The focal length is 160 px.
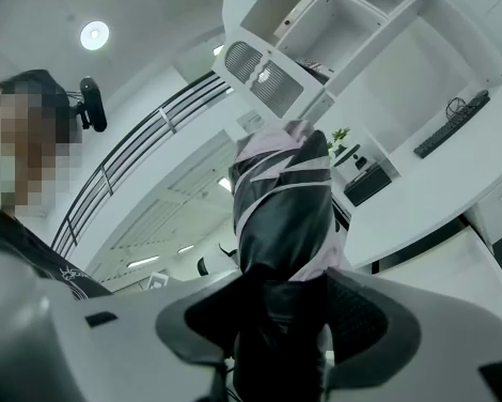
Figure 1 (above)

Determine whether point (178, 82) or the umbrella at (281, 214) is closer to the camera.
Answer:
the umbrella at (281, 214)
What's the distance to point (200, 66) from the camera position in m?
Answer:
3.20 m
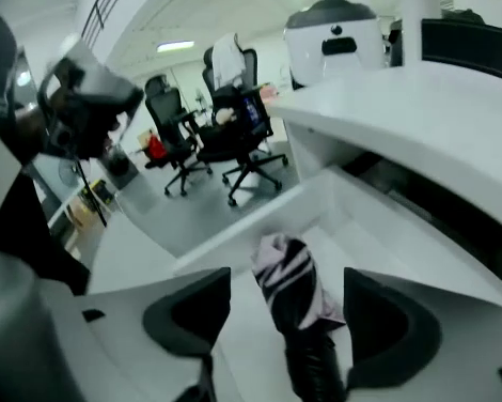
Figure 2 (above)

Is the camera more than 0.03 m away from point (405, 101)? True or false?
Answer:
true
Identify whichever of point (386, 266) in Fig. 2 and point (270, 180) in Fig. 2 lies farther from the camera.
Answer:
point (270, 180) in Fig. 2
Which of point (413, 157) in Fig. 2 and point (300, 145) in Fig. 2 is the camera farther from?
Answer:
point (300, 145) in Fig. 2
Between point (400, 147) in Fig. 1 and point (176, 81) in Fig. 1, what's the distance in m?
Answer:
3.76 m
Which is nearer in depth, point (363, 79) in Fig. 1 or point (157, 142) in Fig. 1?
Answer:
point (363, 79) in Fig. 1
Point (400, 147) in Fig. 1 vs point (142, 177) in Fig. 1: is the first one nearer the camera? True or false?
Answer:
true
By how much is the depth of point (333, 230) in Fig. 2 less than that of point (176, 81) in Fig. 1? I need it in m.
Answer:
2.47 m
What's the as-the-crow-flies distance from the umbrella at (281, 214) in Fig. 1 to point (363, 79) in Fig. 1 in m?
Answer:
0.99 m
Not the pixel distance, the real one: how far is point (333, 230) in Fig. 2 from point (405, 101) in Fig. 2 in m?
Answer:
0.21 m
